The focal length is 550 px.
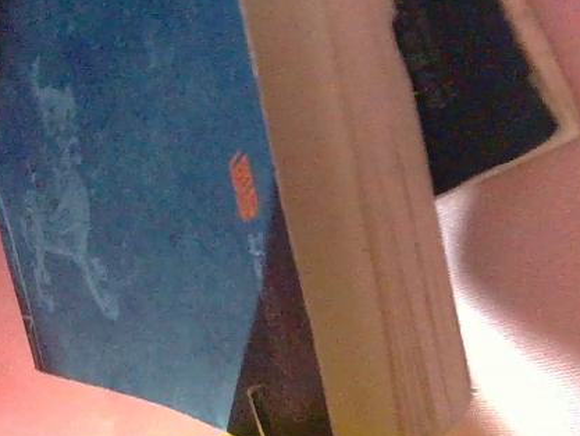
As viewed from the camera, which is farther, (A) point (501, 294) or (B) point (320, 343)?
(A) point (501, 294)

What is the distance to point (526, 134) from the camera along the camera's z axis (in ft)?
0.32

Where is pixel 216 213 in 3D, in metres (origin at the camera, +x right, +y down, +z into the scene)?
(-0.011, -0.001, 0.081)

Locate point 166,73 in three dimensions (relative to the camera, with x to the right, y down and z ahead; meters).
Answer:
(-0.019, -0.022, 0.084)

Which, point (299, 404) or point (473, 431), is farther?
point (473, 431)

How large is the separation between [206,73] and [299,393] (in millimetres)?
46

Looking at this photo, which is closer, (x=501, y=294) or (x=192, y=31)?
(x=192, y=31)

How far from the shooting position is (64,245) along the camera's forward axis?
0.421ft

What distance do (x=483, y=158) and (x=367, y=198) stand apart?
0.03 m

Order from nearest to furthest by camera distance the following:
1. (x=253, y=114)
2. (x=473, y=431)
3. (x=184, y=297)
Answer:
(x=253, y=114) < (x=184, y=297) < (x=473, y=431)

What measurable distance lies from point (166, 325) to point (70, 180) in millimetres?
42

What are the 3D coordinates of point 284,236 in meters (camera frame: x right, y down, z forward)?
(-0.001, 0.002, 0.071)

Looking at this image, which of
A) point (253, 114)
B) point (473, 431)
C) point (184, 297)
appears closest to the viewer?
point (253, 114)

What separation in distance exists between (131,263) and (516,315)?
7.7 cm

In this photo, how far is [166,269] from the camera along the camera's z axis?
9.5 centimetres

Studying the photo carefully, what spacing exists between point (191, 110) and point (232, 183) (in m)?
0.01

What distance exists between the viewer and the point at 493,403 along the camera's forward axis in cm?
11.5

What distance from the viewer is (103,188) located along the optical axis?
10.7 centimetres

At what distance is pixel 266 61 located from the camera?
0.07 metres

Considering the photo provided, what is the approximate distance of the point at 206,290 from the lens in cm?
8.7

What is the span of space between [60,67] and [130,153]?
0.03 m

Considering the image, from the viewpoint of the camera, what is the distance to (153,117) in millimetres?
89

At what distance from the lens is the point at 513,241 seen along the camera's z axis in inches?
4.21
